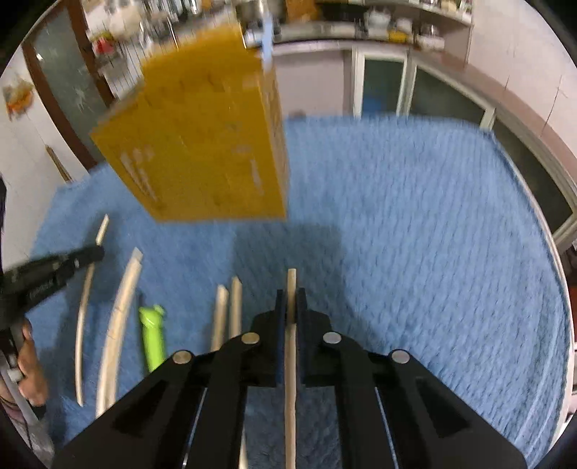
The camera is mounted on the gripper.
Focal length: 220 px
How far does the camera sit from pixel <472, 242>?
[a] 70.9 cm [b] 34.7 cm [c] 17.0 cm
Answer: c
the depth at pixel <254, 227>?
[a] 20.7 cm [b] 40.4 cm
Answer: a
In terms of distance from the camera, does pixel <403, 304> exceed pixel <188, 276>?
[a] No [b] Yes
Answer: a
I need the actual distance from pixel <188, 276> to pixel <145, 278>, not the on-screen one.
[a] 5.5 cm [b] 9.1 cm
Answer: a
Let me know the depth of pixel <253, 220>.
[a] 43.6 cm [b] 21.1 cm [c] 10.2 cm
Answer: b
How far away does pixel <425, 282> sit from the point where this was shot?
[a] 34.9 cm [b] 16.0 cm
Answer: b
